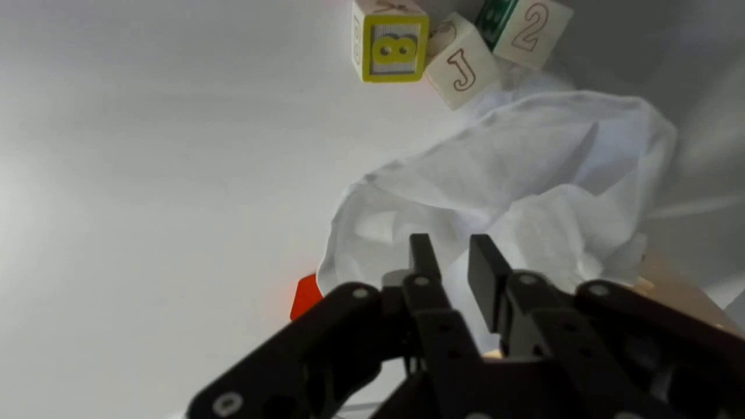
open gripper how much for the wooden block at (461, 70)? 3.0 cm
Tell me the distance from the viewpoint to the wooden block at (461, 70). 20.6 cm
